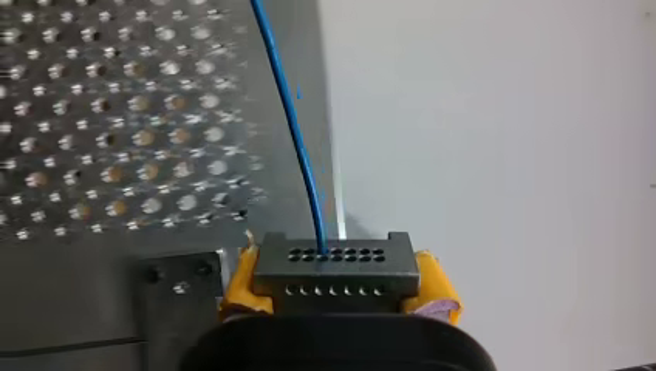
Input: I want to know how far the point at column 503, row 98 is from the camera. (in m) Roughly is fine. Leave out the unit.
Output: 0.34
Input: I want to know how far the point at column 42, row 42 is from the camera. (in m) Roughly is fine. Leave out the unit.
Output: 0.26
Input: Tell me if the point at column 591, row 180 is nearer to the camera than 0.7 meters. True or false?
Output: true
